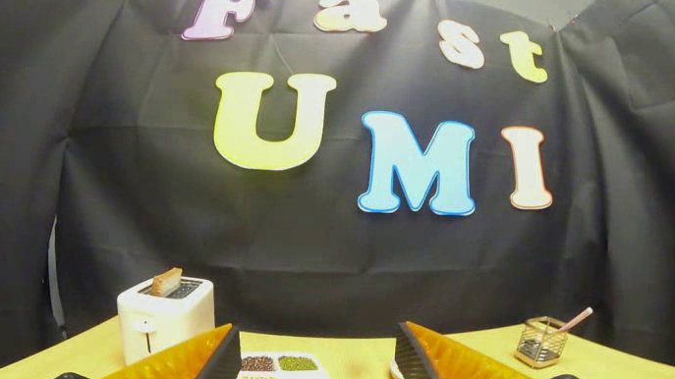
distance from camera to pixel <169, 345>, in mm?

~354 millimetres

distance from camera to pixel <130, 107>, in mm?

~732 millimetres

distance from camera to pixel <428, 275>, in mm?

~747 millimetres

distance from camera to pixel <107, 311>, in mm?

~637 millimetres

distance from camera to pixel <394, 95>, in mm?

~835 millimetres

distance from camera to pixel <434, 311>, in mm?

~733 millimetres

